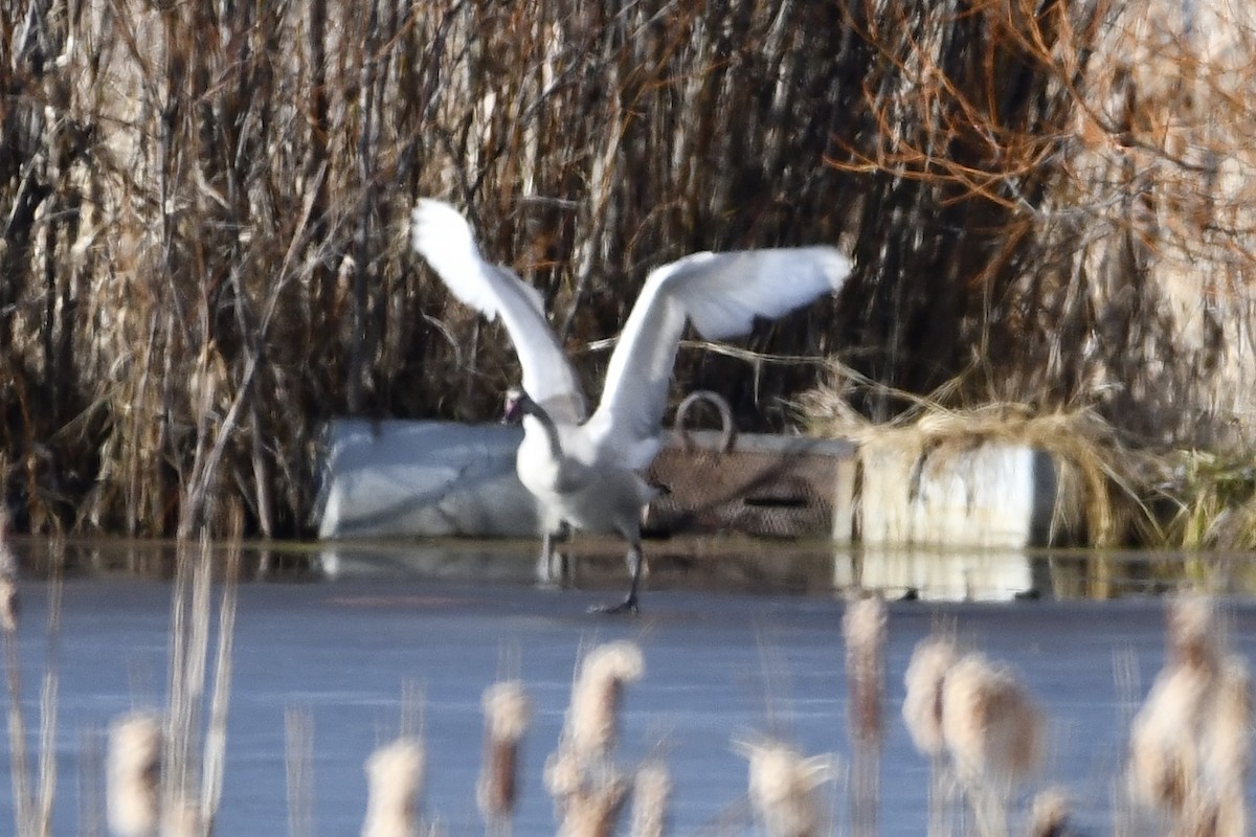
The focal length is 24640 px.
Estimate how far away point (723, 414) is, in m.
87.264
